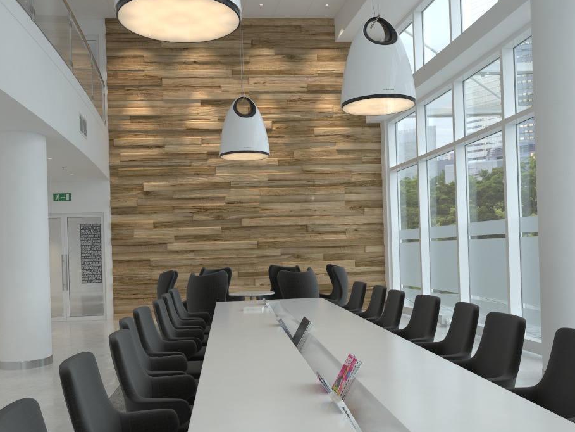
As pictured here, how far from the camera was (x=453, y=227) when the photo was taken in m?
10.0

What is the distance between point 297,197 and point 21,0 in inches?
291

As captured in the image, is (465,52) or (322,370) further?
(465,52)

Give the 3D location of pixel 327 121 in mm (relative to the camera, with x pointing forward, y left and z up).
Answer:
(12971, -928, 2144)

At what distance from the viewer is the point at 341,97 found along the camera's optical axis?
6621 mm

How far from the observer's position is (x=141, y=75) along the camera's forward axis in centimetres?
1275

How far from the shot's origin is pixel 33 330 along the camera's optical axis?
729 cm

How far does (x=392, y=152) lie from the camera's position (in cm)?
1271

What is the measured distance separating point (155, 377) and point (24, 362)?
4.41 metres

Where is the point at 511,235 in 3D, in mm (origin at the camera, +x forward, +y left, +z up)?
(7945, -3178, -275)

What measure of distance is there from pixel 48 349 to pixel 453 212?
274 inches

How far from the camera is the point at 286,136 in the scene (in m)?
12.9

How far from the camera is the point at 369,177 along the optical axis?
42.5 ft

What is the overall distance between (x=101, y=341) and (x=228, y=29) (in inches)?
264

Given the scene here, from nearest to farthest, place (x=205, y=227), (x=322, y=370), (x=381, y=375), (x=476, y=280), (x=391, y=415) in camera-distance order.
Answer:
(x=391, y=415) < (x=381, y=375) < (x=322, y=370) < (x=476, y=280) < (x=205, y=227)

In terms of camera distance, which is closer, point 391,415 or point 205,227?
point 391,415

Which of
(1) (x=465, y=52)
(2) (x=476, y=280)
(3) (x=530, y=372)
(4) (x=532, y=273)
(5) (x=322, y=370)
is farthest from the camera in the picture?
(2) (x=476, y=280)

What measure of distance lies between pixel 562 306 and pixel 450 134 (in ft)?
17.0

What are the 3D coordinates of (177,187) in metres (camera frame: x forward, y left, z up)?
(12.61, 2.46, 0.64)

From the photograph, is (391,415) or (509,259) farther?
(509,259)

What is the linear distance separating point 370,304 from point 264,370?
3824mm

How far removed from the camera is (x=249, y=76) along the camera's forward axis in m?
12.9

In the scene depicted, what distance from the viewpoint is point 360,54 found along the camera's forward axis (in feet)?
21.1
